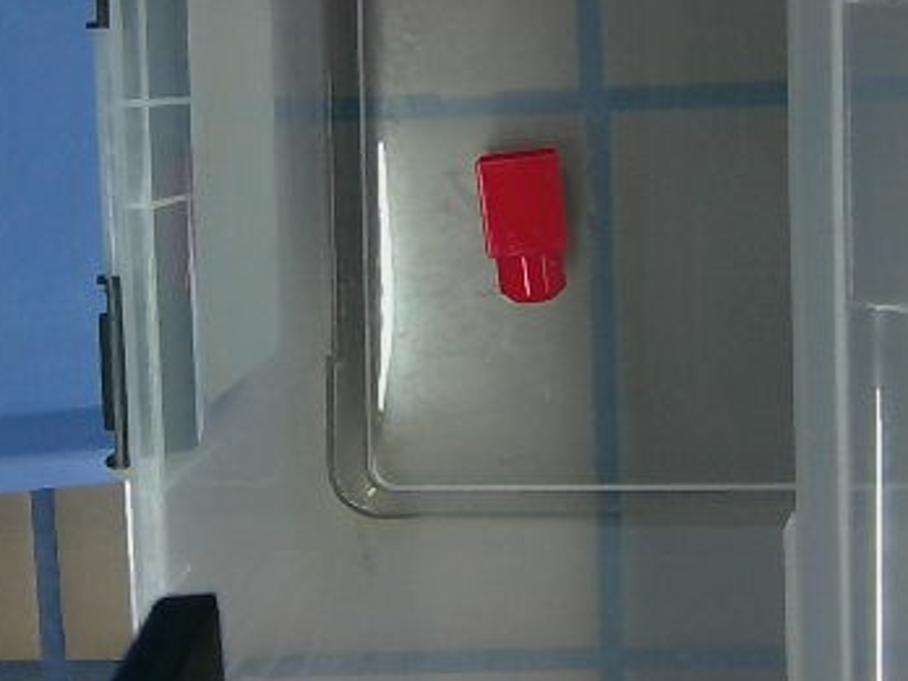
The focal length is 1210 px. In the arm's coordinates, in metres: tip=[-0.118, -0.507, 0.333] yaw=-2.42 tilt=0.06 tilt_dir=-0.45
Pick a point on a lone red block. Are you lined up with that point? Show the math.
Lone red block: at (525, 220)
Spot straight below the gripper: (548, 285)
Gap right in the picture ≈ -0.008 m
Gap up in the picture ≈ 0.026 m
Picture right, in the arm's axes = (cos(yaw), sin(yaw)) = (cos(-2.42), sin(-2.42)) = (-0.751, -0.661)
Picture up, in the arm's axes = (-sin(yaw), cos(yaw)) = (0.661, -0.751)
Move = gap right × picture right + gap up × picture up = -0.008 × (-0.751, -0.661) + 0.026 × (0.661, -0.751) = (0.023, -0.014) m
Goal = tip + move = (-0.118, -0.507) + (0.023, -0.014) = (-0.095, -0.521) m
Distance to move = √(0.023² + (-0.014)²) = 0.027 m
Lined up (within 0.02 m)? 0.027 ≥ 0.02, so no
